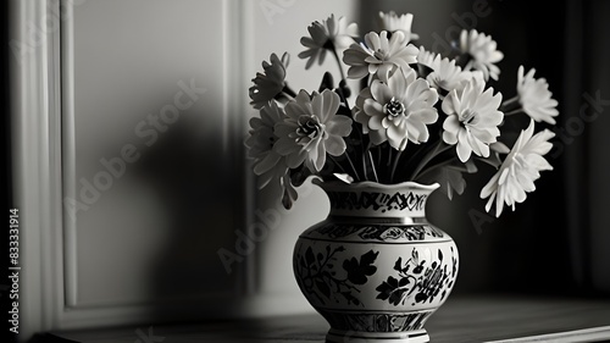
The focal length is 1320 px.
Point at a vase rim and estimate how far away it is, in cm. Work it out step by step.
Position in the image: (373, 184)
Opposite edges: (312, 182), (439, 186)
Apparent size = √((439 - 312)² + (186 - 182)²) = 127 px
Physical size ≈ 15.1 cm
Distance from the camera = focal length × physical size / apparent size = 1320 × 15.1 / 127 = 156.9 cm
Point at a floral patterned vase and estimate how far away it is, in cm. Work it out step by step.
Position in the image: (376, 263)
Opposite edges: (373, 182), (378, 341)
Apparent size = √((378 - 373)² + (341 - 182)²) = 159 px
Physical size ≈ 18.5 cm
Distance from the camera = focal length × physical size / apparent size = 1320 × 18.5 / 159 = 153.6 cm
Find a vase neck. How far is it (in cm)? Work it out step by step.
Position in the image: (380, 202)
Opposite edges: (330, 200), (425, 203)
Apparent size = √((425 - 330)² + (203 - 200)²) = 95 px
Physical size ≈ 11.2 cm
Distance from the camera = focal length × physical size / apparent size = 1320 × 11.2 / 95 = 155.6 cm
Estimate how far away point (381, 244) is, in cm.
151.7
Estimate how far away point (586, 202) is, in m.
2.017
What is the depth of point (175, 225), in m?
1.706
